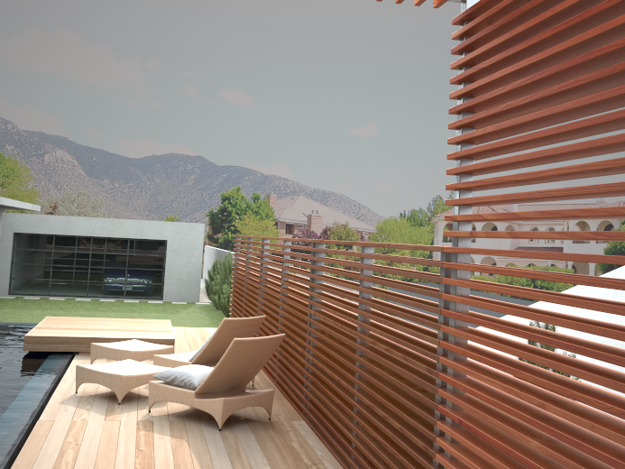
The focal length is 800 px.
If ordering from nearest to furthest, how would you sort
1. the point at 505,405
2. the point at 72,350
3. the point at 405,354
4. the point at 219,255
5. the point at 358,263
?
the point at 505,405 < the point at 405,354 < the point at 358,263 < the point at 72,350 < the point at 219,255

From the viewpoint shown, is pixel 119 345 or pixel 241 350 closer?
pixel 241 350

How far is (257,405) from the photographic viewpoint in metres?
7.65

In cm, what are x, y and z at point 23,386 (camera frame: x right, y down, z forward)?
(-311, 163, 887)

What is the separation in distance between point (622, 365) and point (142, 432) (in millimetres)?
5224

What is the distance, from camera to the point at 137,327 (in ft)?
41.1

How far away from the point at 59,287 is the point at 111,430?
860 inches

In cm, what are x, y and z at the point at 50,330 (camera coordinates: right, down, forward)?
(-374, 136, 1169)

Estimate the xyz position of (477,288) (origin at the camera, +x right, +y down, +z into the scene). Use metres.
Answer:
(0.81, 0.26, 3.94)

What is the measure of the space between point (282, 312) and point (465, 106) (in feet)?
18.3

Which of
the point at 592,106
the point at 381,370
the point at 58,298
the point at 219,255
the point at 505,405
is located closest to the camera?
the point at 592,106

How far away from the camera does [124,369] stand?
8654 millimetres

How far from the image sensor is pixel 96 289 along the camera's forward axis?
28.1 m

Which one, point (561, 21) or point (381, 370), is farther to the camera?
point (381, 370)

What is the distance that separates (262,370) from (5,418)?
12.7ft

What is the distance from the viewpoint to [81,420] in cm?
744

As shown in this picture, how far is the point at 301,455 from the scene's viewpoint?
6.61m

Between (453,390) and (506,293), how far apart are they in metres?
0.89

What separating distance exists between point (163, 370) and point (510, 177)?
582 centimetres

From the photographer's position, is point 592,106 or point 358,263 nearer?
point 592,106

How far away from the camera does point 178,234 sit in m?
28.5

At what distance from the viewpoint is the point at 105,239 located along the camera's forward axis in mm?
28147

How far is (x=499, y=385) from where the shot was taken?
3665mm
